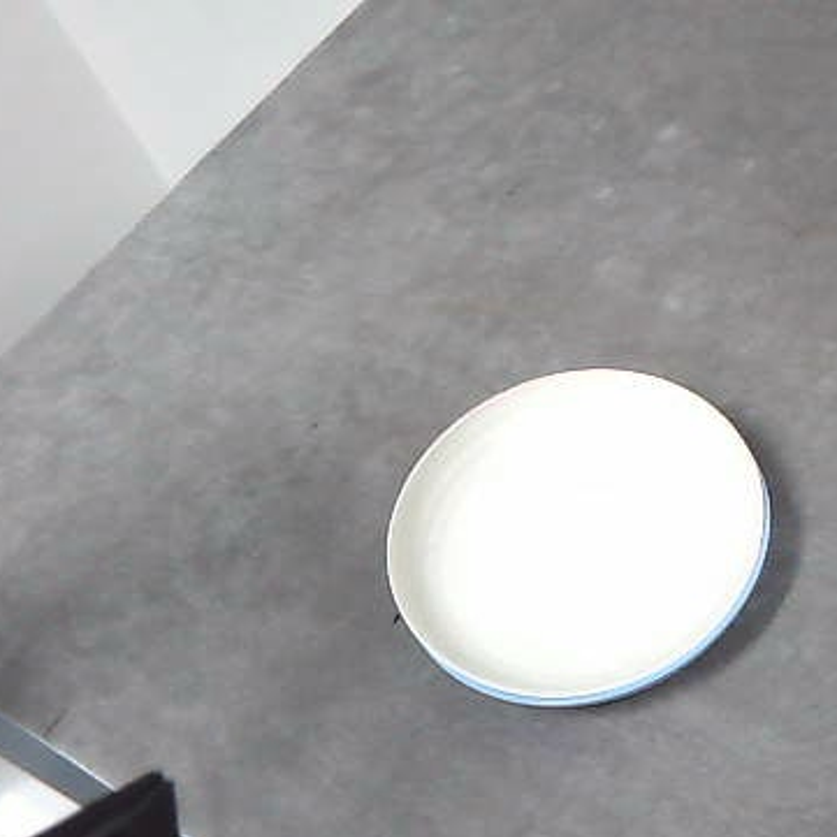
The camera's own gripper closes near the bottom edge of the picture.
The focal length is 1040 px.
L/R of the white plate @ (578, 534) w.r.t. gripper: Right
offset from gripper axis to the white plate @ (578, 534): 1.1 cm right; 12.0 cm down
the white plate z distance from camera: 55.8 cm
